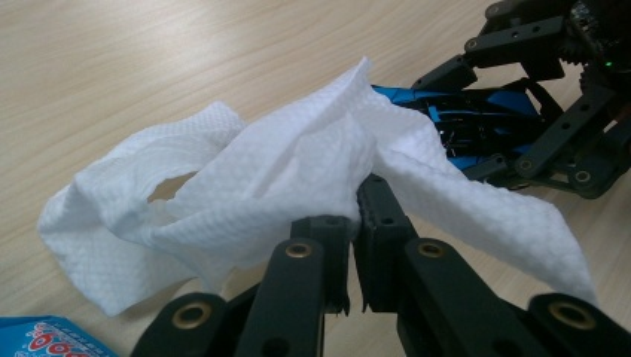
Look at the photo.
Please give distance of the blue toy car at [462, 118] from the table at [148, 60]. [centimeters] Just about 21.2 centimeters.
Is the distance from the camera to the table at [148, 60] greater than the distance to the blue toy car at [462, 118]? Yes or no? yes
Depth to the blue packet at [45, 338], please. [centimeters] Close to 11.7 centimeters.
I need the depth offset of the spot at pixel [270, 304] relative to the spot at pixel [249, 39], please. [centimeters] I'd say -19.3 centimeters.
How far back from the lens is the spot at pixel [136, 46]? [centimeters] 23.1 centimeters, roughly.
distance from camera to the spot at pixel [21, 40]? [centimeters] Maybe 22.1 centimeters.
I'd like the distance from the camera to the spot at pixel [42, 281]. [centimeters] I'd say 15.0 centimeters.
